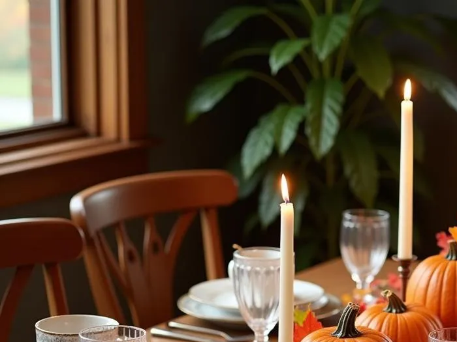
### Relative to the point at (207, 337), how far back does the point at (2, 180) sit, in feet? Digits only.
3.3

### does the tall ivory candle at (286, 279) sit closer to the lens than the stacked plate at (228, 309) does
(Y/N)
Y

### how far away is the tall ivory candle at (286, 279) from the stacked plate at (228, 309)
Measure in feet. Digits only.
2.4

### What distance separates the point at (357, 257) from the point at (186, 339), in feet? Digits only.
1.2

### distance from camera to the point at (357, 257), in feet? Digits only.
9.4

